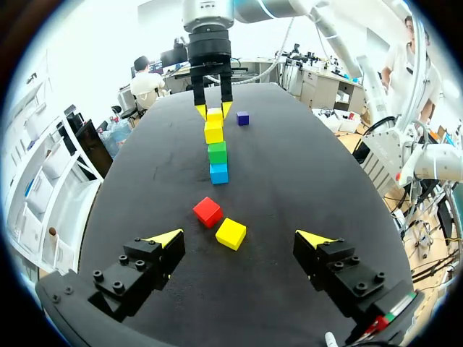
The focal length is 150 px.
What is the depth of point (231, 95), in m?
0.26
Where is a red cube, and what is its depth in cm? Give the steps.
Pixel: (207, 211)
Edge pixels: (199, 202), (218, 221)
Size in pixels = sqrt((218 - 199)^2 + (221 - 202)^2) = 27 px
True size ≈ 4.1 cm
Distance = focal length * true size / size in pixels = 150 * 4.1 / 27 = 22.8 cm
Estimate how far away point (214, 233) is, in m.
0.22
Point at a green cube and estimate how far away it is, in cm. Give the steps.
Pixel: (218, 150)
Edge pixels: (216, 143), (218, 163)
Size in pixels = sqrt((218 - 216)^2 + (163 - 143)^2) = 20 px
True size ≈ 3.6 cm
Distance = focal length * true size / size in pixels = 150 * 3.6 / 20 = 27.0 cm
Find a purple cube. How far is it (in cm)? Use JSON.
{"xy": [241, 116], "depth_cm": 39.9}
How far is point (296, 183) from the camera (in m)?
0.28
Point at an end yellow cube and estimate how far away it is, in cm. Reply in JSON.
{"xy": [214, 113], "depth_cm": 27.6}
